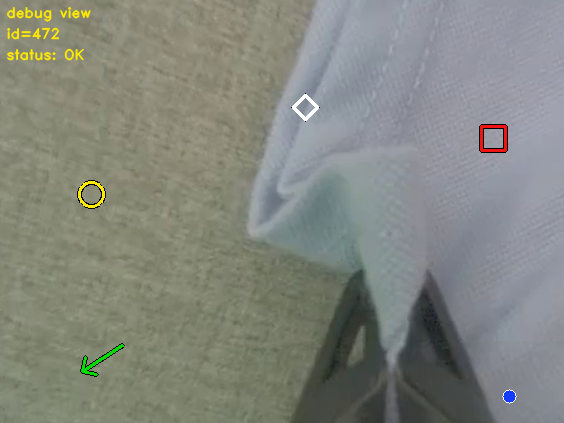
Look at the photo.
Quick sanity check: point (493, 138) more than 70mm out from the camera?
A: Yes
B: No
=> A: Yes
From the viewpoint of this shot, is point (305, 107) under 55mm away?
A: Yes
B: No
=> B: No
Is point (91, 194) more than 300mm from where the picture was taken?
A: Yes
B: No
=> B: No
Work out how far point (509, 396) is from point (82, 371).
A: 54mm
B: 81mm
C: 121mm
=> B: 81mm
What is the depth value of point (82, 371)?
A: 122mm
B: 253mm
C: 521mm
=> A: 122mm
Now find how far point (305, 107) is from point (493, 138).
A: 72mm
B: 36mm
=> B: 36mm
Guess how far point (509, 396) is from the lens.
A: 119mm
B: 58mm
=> A: 119mm
